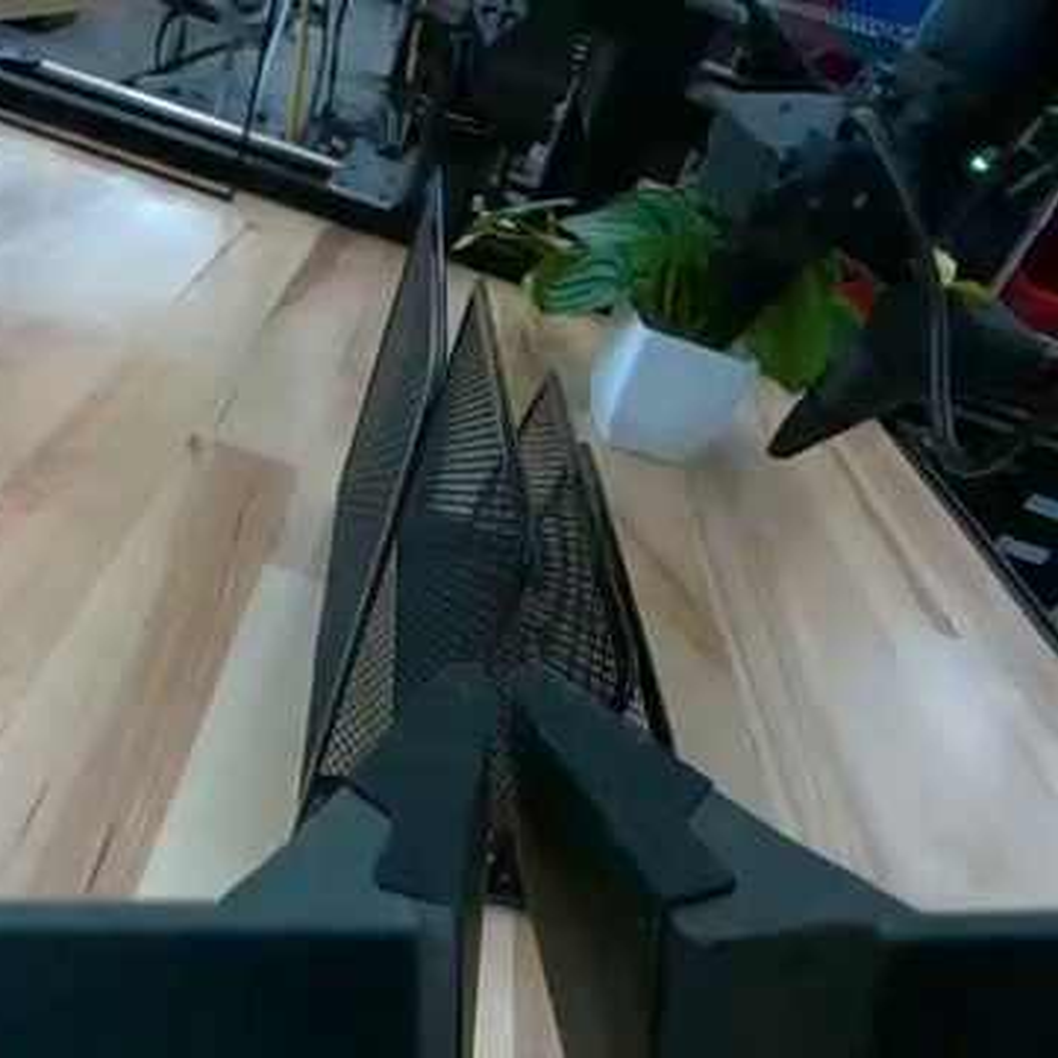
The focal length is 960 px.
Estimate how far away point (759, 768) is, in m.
0.349
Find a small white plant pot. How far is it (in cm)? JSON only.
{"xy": [674, 386], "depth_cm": 50.5}
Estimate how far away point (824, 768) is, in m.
0.361
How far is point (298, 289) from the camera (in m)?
0.516
